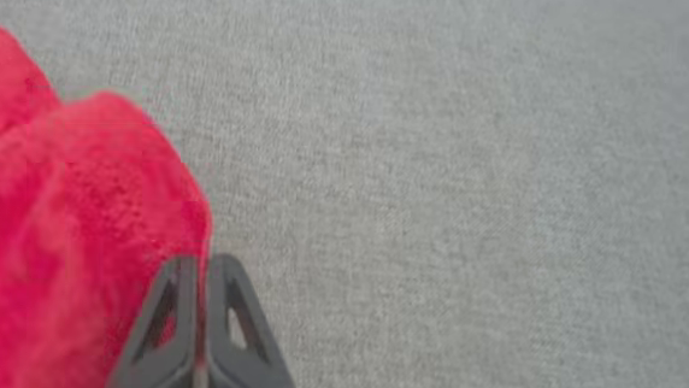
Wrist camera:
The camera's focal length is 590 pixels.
deeper of the surface at <199, 24> and the surface at <625, 372>: surface at <199, 24>
farther from lens, the surface at <508, 360> or the surface at <683, 174>: surface at <683, 174>
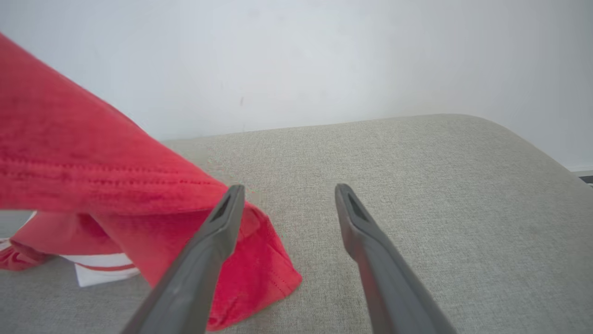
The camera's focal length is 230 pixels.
deeper of the surface at <423, 195> and the surface at <372, 267>: surface at <423, 195>
farther from lens, the surface at <525, 161> or the surface at <434, 55>: surface at <434, 55>
